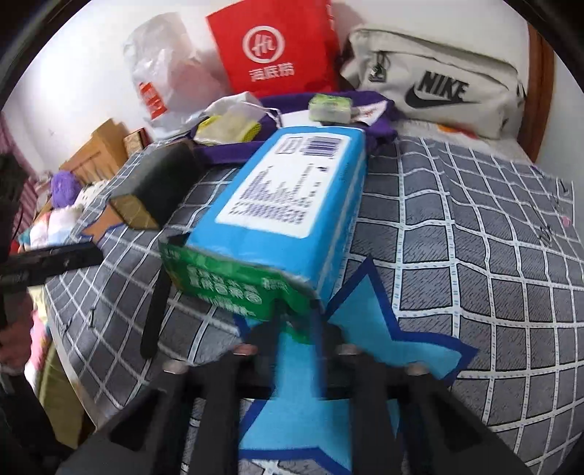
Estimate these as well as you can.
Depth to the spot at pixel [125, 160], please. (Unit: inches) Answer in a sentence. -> Along the camera's viewing axis, the spot at pixel [125, 160] is 29.6 in out.
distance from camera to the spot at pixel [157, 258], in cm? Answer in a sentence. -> The distance from the camera to the spot at pixel [157, 258] is 21.0 cm.
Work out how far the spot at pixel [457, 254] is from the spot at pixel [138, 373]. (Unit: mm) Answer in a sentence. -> The Euclidean distance from the spot at pixel [457, 254] to the spot at pixel [138, 373] measures 276 mm.
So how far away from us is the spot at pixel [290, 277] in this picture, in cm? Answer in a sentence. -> The spot at pixel [290, 277] has a depth from the camera of 10.8 cm.
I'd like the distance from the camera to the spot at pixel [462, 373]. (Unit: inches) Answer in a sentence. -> The spot at pixel [462, 373] has a depth from the camera of 3.7 in.
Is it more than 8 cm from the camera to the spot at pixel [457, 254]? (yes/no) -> yes
